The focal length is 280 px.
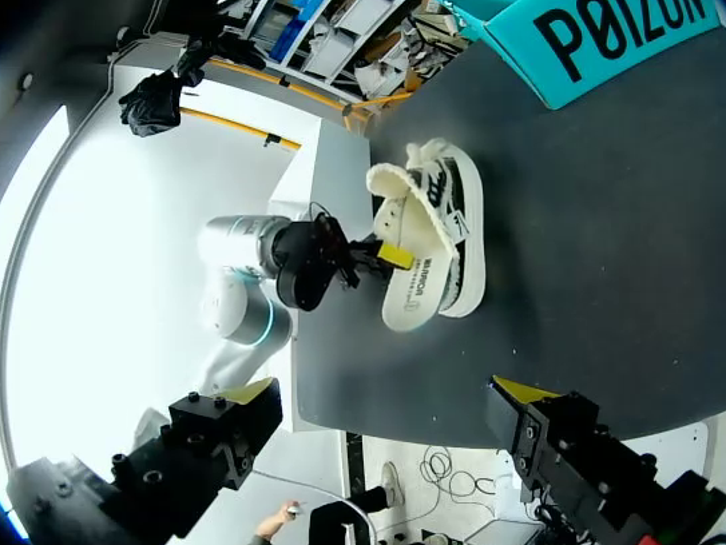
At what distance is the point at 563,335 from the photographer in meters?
0.217

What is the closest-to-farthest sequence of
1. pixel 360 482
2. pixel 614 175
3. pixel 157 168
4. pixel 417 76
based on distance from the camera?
pixel 614 175 → pixel 157 168 → pixel 360 482 → pixel 417 76

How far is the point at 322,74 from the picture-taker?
6.237ft

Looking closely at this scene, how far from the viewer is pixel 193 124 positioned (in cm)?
154.1

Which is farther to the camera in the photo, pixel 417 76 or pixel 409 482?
pixel 417 76

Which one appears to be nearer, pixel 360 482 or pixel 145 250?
pixel 145 250

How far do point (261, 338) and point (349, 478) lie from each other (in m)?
1.657

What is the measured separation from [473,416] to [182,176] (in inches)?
76.09

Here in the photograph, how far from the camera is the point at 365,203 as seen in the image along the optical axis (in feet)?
1.879

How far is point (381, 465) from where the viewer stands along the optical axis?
1427mm

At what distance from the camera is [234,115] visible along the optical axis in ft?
5.577

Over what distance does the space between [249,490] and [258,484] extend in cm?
7.9

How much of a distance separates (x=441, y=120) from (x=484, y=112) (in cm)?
9.9

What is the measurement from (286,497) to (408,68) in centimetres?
309.4

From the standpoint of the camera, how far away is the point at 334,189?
0.534m

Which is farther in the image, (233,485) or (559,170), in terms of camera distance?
(559,170)

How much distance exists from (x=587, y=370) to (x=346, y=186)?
1.690 feet

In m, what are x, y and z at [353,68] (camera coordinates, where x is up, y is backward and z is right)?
(1.968, -2.204, -0.135)

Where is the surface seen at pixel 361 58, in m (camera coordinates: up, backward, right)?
(1.970, -2.039, -0.060)

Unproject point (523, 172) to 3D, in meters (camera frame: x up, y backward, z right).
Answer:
(0.125, -0.290, 0.194)

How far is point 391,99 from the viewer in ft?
5.875

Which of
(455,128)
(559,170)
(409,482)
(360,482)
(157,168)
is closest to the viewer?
(559,170)

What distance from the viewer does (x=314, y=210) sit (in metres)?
0.487
